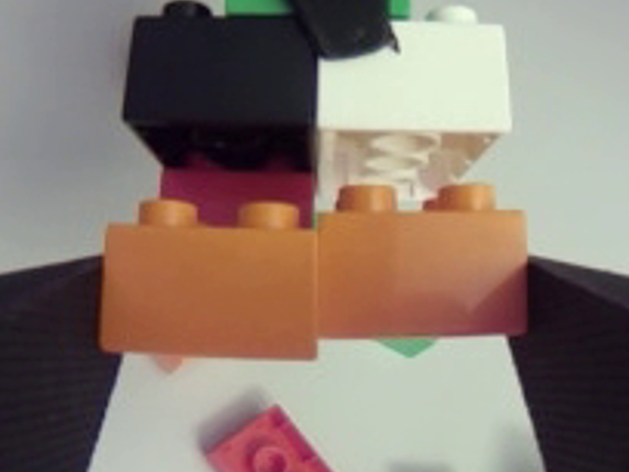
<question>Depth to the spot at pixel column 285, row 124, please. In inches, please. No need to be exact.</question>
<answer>4in</answer>
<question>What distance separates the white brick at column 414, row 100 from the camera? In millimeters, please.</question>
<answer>110mm</answer>
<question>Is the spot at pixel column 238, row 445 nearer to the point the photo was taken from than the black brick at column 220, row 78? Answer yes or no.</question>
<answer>no</answer>
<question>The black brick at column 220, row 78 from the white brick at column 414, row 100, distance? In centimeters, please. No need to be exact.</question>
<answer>3cm</answer>
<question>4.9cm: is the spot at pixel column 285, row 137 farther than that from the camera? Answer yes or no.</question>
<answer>yes</answer>
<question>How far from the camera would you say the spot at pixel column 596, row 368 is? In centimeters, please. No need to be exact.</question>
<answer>8cm</answer>
